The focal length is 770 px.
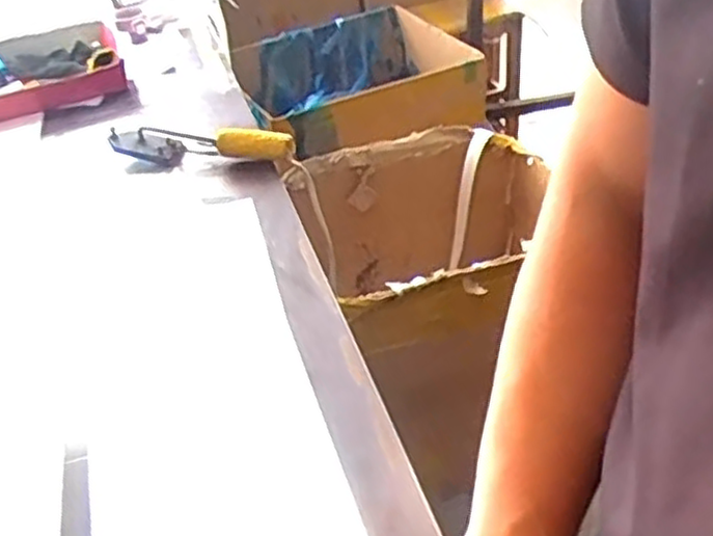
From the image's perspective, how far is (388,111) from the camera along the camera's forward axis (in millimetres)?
1641

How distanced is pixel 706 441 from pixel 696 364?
0.03 meters

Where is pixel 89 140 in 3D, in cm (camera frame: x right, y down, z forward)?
(-41.0, -19.5, 117.5)

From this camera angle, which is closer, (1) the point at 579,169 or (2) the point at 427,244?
(1) the point at 579,169

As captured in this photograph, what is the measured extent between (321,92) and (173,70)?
0.68 metres

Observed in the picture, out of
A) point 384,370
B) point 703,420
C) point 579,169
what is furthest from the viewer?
point 384,370

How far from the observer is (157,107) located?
121.1cm

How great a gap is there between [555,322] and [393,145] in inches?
43.37

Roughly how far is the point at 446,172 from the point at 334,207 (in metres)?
0.26

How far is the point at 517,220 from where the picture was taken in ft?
5.37

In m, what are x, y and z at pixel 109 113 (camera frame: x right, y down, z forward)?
(-0.385, -0.240, 1.194)

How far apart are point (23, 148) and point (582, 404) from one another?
1.07 metres

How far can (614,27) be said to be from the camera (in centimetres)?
33.9

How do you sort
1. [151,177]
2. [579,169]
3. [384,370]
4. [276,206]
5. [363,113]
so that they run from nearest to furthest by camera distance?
[579,169] < [276,206] < [151,177] < [384,370] < [363,113]

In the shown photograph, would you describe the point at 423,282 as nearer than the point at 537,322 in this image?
No

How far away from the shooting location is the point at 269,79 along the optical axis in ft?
6.15

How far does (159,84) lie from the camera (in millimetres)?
1269

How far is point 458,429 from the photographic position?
127.5 centimetres

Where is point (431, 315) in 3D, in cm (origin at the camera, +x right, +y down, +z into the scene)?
(11.7, 7.4, 120.3)

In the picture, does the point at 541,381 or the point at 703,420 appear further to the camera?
the point at 541,381

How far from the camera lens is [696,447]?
284mm

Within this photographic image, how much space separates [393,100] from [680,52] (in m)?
1.40

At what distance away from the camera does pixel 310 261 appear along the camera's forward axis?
0.86 metres
